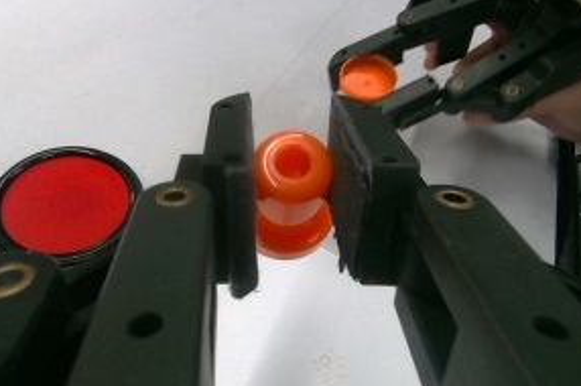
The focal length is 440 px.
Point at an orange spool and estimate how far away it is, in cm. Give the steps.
Position in the image: (291, 157)
Opposite edges: (294, 131), (294, 256)
Size in the image = 256 - 131 = 125 px
Actual size ≈ 3.1 cm
Distance from the camera = focal length · actual size / size in the image = 440 · 3.1 / 125 = 10.9 cm
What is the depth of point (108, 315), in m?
0.053
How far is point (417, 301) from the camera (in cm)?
7.9
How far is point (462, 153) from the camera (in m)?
0.299
